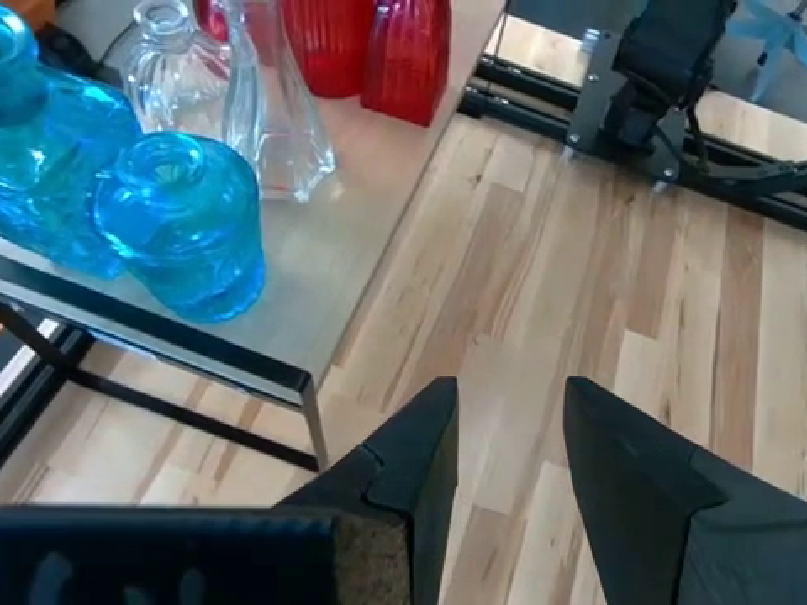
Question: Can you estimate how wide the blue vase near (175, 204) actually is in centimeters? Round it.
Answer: About 7cm

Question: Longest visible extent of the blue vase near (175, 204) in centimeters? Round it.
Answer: About 10cm

